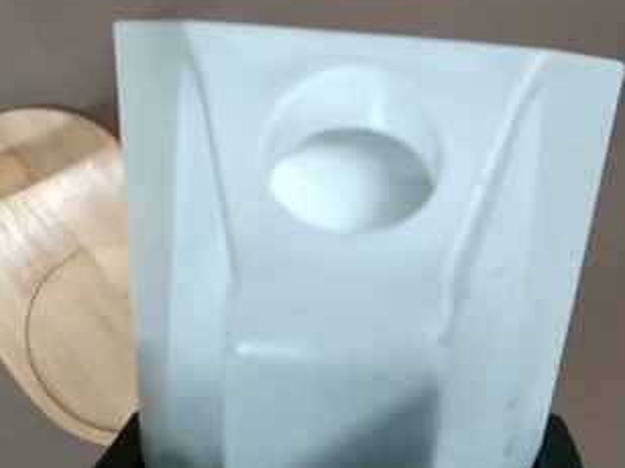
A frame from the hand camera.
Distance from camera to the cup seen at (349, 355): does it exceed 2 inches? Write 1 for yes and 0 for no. 1
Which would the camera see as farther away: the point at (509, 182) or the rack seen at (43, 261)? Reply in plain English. The rack seen at (43, 261) lies farther out.
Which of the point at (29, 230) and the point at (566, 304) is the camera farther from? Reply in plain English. My answer is the point at (29, 230).
